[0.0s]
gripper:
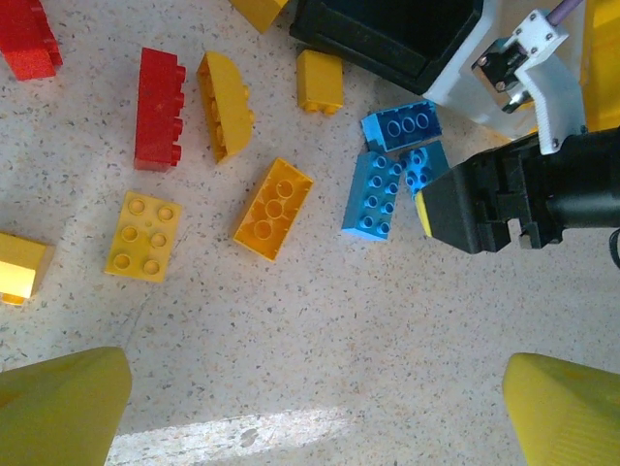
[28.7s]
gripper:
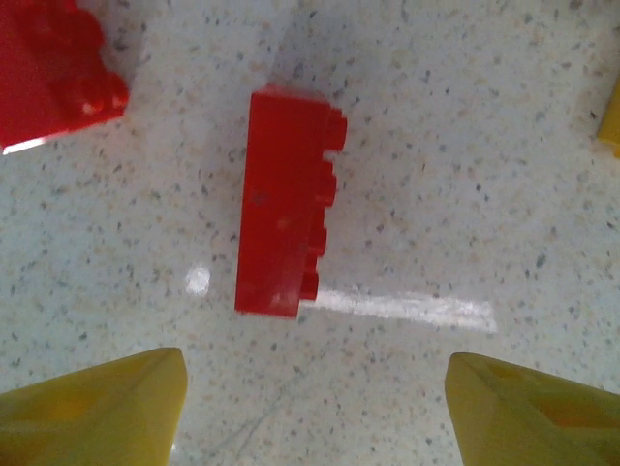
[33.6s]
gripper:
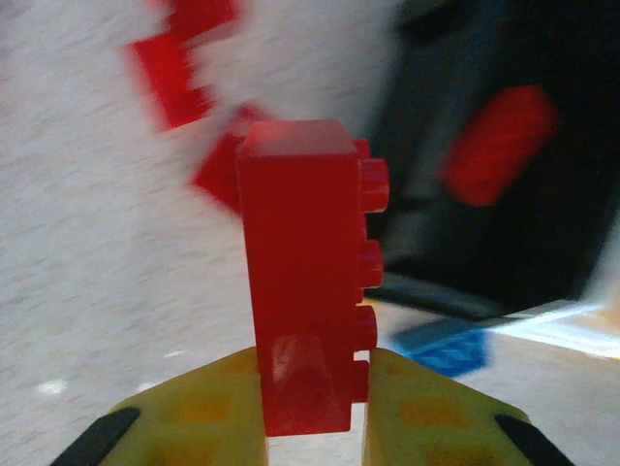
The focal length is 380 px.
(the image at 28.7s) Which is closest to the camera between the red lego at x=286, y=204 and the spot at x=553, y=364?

red lego at x=286, y=204

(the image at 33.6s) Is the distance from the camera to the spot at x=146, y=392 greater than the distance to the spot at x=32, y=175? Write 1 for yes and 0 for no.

0

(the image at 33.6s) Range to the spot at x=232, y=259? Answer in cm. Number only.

20.8

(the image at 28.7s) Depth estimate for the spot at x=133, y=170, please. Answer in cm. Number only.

12.7

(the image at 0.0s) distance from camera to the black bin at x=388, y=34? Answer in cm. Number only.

27.0

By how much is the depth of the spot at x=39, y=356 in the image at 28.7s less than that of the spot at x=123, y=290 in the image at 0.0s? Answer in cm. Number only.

6.7

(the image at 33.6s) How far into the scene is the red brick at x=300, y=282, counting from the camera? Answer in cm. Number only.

7.0

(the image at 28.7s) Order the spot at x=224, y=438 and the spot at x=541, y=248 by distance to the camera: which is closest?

spot at x=541, y=248

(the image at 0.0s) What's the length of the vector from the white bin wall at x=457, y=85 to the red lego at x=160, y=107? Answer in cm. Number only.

22.8

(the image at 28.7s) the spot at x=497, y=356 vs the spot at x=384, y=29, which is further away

spot at x=497, y=356

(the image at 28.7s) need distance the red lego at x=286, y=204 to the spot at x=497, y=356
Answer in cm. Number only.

12.4

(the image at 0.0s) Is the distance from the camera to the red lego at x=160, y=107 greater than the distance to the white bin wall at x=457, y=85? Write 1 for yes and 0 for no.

0

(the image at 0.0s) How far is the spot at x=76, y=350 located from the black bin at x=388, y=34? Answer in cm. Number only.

29.0

